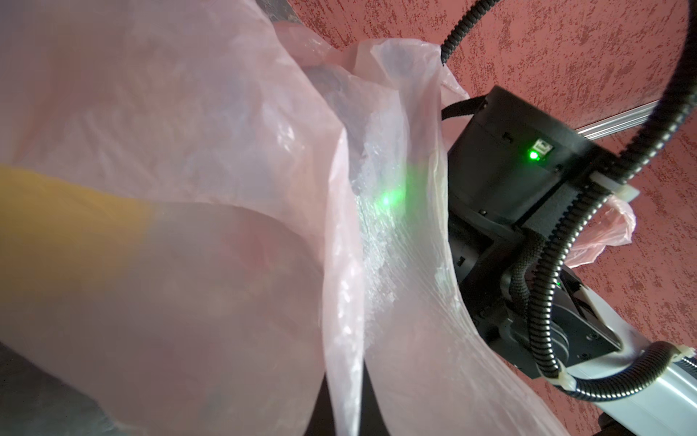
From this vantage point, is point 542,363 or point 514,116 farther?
point 542,363

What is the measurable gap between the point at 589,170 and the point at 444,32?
49.3 centimetres

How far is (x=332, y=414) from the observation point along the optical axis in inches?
2.48

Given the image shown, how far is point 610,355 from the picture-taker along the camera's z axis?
163 millimetres

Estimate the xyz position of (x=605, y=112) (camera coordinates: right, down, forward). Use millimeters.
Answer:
(741, -275, 697)

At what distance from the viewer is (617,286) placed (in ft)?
2.057

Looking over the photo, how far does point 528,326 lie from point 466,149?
0.105m

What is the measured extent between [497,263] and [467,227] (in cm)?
2.8

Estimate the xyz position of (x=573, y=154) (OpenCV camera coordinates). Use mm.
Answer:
(111, -28, 120)

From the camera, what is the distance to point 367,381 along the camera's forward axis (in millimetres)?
71

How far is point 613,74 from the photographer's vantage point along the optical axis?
588 mm

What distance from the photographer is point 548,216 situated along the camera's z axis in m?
0.141

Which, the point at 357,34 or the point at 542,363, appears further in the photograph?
the point at 357,34

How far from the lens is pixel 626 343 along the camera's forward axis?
0.173 meters

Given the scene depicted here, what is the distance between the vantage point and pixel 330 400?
6.7 centimetres

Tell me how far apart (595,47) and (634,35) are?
0.213ft

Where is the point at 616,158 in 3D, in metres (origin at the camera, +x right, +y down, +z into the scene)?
(0.130, -0.026, 0.117)

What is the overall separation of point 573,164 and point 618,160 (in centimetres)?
1.7

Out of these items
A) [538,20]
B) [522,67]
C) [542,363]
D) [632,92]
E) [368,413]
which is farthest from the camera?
[632,92]

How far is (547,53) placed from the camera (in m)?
0.537

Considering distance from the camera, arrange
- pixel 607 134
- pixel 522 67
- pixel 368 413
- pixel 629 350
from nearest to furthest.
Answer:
pixel 368 413, pixel 629 350, pixel 522 67, pixel 607 134

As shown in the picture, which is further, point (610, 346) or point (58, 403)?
point (610, 346)
